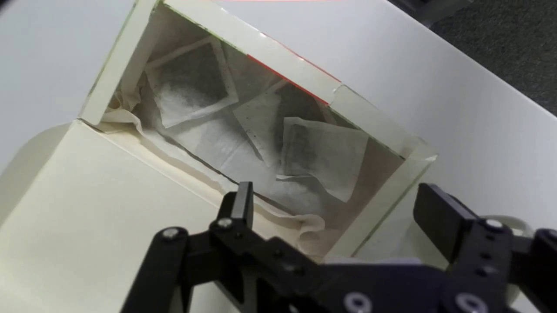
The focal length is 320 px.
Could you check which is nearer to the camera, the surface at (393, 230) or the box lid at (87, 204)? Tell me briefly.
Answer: That's the box lid at (87, 204).
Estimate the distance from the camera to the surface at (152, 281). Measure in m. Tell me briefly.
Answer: Roughly 0.087 m from the viewpoint.
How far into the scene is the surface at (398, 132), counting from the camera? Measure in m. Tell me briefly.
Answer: Roughly 0.232 m.
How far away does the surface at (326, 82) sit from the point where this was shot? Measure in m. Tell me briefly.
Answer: Maybe 0.228 m.
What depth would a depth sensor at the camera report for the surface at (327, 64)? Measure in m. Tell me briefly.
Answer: It's 0.348 m away.
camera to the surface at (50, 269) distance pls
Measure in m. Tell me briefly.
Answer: Somewhere near 0.244 m.
